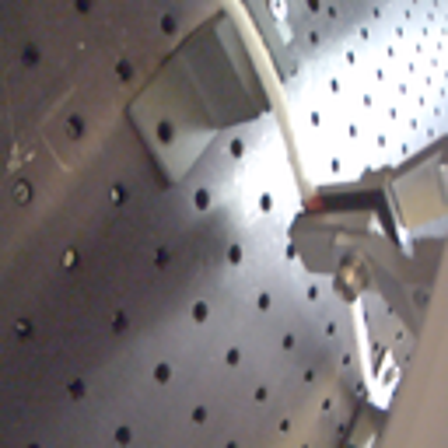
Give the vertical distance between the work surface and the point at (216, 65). roughly 20mm
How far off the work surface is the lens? roughly 125mm
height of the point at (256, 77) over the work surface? roughly 29mm
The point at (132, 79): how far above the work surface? roughly 0mm
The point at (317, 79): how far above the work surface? roughly 0mm
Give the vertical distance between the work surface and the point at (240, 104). roughly 23mm
